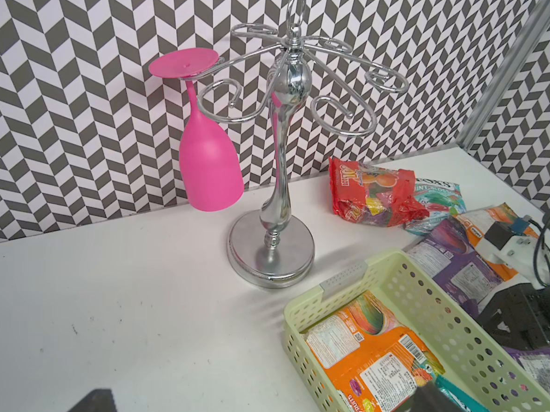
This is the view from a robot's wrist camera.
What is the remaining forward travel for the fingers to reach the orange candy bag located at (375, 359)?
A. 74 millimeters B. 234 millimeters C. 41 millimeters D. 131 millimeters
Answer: B
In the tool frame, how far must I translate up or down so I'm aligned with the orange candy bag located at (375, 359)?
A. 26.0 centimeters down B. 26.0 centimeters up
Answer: A
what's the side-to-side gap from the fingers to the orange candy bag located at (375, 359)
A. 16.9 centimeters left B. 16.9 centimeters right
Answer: B
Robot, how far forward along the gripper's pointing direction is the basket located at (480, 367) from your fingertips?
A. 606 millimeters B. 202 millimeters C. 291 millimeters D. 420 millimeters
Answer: B
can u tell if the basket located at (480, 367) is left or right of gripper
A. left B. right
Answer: B
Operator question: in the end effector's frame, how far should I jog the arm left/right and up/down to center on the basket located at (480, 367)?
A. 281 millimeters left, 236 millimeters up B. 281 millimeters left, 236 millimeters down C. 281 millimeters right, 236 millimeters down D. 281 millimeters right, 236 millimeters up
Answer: C
